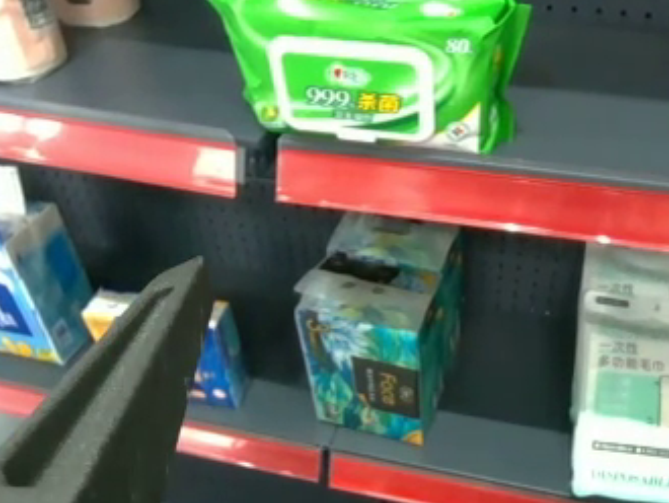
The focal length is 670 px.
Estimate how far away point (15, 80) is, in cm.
54.0
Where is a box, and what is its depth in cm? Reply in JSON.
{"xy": [3, 260], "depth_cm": 71.2}
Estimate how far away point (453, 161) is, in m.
0.463
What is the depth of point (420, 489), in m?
0.722
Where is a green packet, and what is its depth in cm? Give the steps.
Location: (376, 61)
Endpoints: (237, 54), (512, 69)
Size in the image = √((512 - 237)² + (69 - 54)²) = 275 px
Real size ≈ 18.7 cm
Depth = focal length × real size / size in the image = 670 × 18.7 / 275 = 45.6 cm
